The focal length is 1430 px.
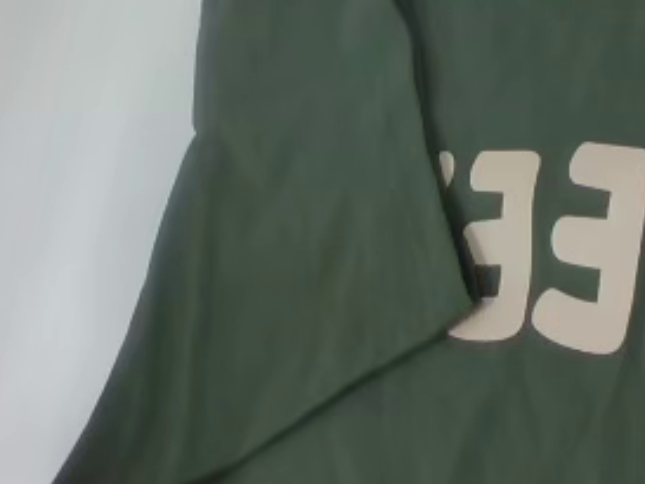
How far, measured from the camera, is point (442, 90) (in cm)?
43.9

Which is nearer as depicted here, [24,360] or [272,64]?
[272,64]

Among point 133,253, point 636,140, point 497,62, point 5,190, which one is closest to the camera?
point 636,140

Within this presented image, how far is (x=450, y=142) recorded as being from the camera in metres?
0.427

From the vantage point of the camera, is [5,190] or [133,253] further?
[5,190]

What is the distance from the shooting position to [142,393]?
0.525 meters

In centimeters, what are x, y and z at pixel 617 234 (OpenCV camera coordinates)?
(7.5, -0.2, 35.8)

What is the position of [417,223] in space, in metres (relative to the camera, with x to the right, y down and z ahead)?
(0.028, -0.006, 0.425)

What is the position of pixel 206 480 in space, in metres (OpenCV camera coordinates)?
(-0.038, 0.079, 0.484)

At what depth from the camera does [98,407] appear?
0.548 meters

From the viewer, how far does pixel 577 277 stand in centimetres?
36.7

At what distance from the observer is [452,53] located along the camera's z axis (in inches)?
17.35

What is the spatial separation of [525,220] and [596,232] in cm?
2.9

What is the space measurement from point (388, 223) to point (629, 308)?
4.25 inches

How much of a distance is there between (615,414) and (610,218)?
5.1cm

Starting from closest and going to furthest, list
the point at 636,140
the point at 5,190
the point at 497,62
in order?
1. the point at 636,140
2. the point at 497,62
3. the point at 5,190

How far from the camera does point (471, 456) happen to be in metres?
0.381

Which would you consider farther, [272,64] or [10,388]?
[10,388]

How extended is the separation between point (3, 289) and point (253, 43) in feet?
0.713

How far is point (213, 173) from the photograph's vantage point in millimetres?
534

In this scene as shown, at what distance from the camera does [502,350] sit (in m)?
0.383

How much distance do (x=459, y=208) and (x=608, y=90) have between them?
60 millimetres

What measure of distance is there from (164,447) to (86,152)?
199 mm
